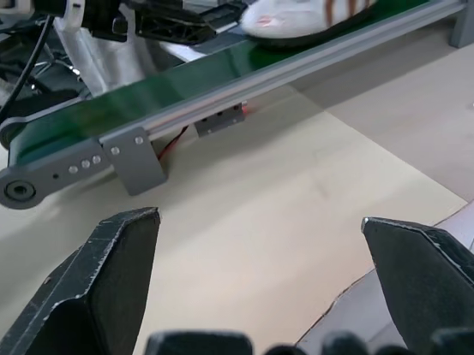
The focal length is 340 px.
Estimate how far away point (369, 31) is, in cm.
37.0
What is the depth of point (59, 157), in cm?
28.9
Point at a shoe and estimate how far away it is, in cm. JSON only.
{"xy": [277, 23], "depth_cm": 35.1}
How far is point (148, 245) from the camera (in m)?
0.093
